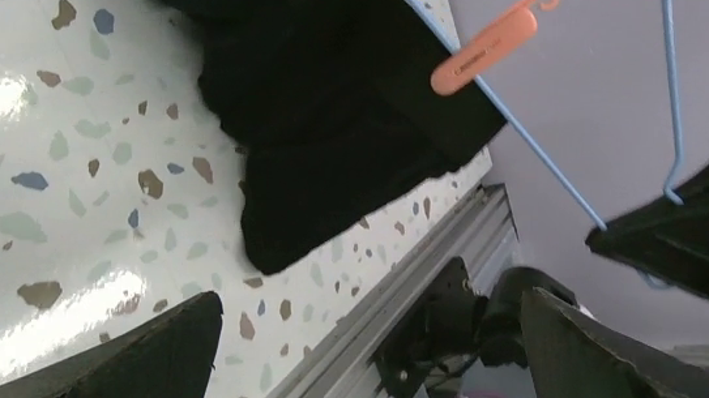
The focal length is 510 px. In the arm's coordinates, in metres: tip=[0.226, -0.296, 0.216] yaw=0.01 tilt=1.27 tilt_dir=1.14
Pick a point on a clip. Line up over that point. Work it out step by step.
Clip: pixel (494, 43)
Spot straight below the gripper: (57, 306)
Offset right in the image ≈ 0.081 m
Offset up in the image ≈ 0.118 m
Image right, in the arm's axes = (cos(yaw), sin(yaw)) = (cos(0.01), sin(0.01)) = (1.000, 0.010)
Image up, in the arm's axes = (-sin(yaw), cos(yaw)) = (-0.010, 1.000)
Move = offset right × image right + offset up × image up = 0.081 × (1.000, 0.010) + 0.118 × (-0.010, 1.000) = (0.080, 0.119) m
Goal = tip + move = (0.226, -0.296) + (0.080, 0.119) = (0.306, -0.177) m
Length of the move = √(0.080² + 0.119²) = 0.143 m
Lined up already (within 0.02 m)? 0.143 ≥ 0.02, so no
